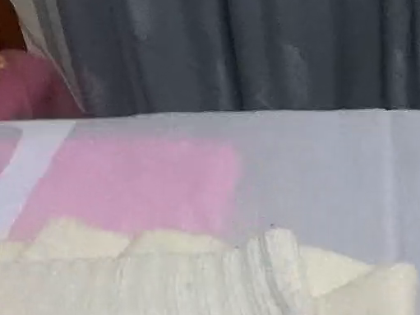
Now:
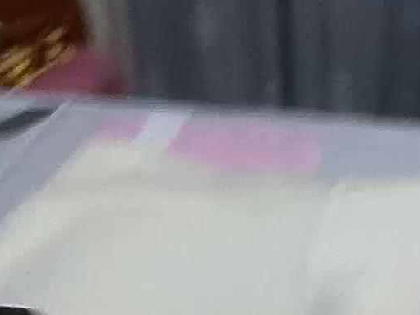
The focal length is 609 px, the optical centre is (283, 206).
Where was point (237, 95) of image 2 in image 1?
[182, 83]
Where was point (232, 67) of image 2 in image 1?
[173, 54]
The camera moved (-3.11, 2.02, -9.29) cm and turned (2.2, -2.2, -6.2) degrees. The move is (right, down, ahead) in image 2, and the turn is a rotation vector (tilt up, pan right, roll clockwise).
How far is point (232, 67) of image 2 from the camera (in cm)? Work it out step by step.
Match in image 1: (173, 54)
Lens distortion: too large to triangulate
Depth by eye ≈ 125.3 cm
